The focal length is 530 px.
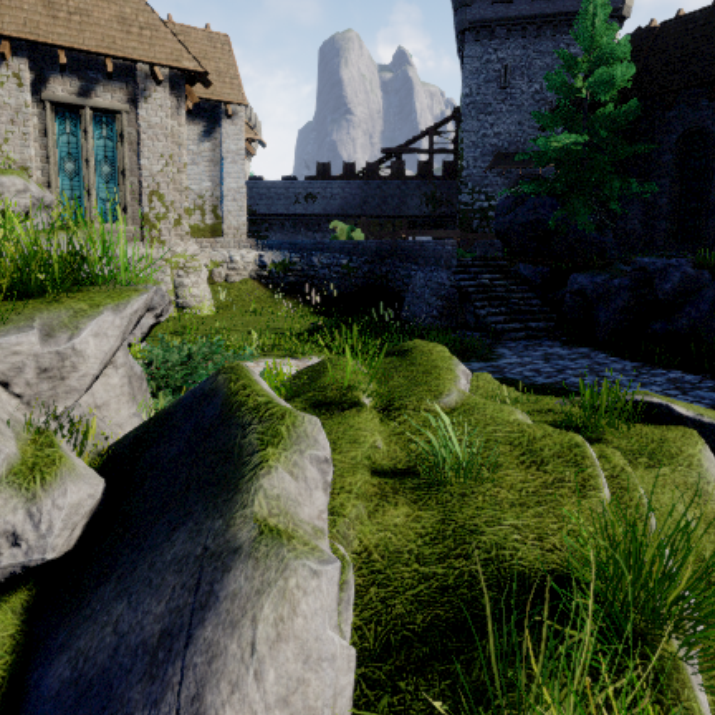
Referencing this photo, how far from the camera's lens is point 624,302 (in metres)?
13.2

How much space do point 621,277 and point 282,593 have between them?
44.3ft

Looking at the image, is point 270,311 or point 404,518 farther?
point 270,311

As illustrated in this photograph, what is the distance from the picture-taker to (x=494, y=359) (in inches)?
452

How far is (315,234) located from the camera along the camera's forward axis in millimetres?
42230

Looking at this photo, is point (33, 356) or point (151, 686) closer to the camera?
point (151, 686)

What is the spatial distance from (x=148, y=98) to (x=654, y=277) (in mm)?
15401

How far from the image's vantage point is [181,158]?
56.1ft

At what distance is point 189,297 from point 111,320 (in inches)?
546

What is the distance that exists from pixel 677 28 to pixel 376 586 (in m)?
23.6

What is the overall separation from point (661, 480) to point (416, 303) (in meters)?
11.5

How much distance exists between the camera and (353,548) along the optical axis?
3.73 meters

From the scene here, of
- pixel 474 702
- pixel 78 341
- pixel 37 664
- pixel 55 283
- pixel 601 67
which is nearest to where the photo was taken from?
pixel 474 702

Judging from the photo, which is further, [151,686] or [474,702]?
[474,702]

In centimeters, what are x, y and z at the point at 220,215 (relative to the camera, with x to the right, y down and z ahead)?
(-554, -580, 2112)

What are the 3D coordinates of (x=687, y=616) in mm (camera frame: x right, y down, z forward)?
(1641, 1276, 2737)

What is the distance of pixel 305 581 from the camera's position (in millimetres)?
2242

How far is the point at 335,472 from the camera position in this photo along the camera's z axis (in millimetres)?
4254

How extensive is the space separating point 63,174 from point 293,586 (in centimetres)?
1717

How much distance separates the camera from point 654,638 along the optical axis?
2802 millimetres

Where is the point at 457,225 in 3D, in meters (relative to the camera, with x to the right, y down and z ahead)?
(7.35, -9.75, 38.31)

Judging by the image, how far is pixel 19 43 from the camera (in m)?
14.1

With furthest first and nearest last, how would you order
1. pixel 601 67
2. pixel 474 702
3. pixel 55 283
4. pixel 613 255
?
1. pixel 613 255
2. pixel 601 67
3. pixel 55 283
4. pixel 474 702
